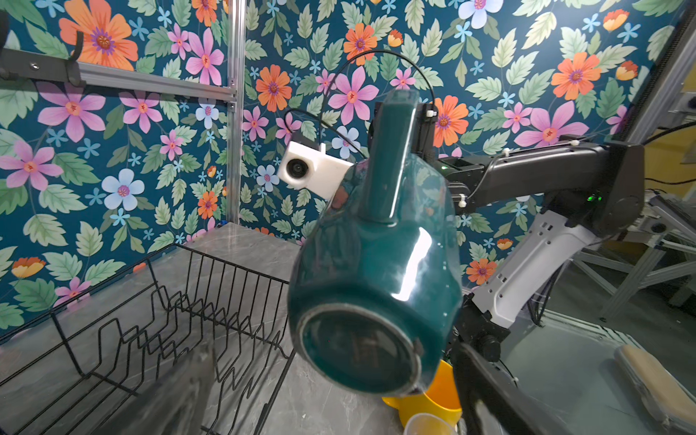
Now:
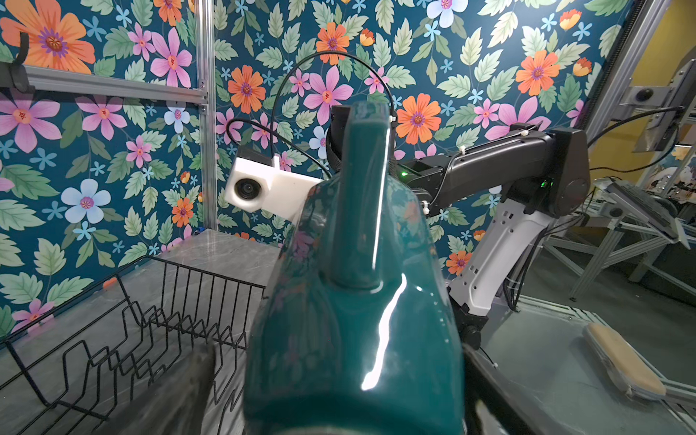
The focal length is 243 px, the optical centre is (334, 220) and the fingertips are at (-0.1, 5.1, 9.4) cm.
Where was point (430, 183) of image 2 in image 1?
[469, 178]
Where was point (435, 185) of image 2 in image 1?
[474, 181]
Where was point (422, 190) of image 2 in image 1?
[461, 183]
